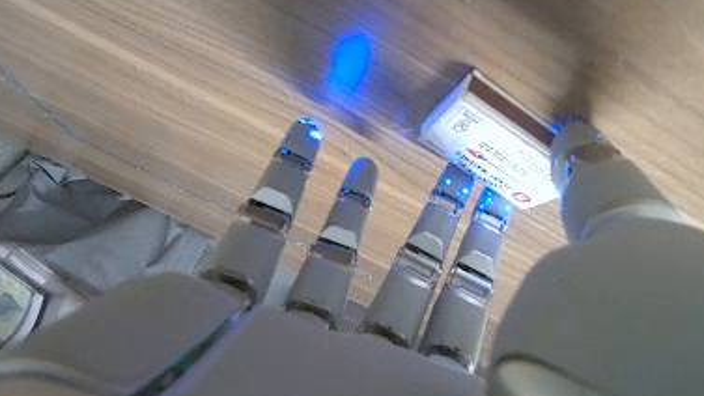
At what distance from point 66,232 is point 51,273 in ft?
0.227

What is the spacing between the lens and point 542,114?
0.135m

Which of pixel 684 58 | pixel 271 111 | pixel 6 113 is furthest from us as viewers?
pixel 6 113

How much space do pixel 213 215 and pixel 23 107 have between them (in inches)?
8.00

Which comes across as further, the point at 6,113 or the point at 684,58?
the point at 6,113

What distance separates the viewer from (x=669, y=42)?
0.310 ft

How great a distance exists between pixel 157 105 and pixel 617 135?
273mm

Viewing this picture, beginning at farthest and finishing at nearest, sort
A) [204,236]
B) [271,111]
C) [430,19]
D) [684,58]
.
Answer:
[204,236]
[271,111]
[430,19]
[684,58]

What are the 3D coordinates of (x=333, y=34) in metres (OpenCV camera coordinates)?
(-0.005, -0.052, 0.154)

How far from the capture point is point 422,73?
0.147 meters

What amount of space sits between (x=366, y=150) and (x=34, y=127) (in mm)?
511

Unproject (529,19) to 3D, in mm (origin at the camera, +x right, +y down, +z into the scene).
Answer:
(48, -44, 109)

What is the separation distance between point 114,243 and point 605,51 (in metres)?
0.750

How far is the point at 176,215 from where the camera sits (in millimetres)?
698

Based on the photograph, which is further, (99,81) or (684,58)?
(99,81)

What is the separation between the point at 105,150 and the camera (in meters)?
0.491

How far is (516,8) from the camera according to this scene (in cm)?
10.9

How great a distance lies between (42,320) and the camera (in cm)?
64.6

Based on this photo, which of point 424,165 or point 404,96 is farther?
point 424,165

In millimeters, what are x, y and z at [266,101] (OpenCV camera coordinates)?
(-41, -44, 221)

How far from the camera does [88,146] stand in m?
0.510

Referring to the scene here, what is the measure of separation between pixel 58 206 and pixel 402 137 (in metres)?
0.724

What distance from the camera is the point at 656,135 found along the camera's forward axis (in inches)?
4.68
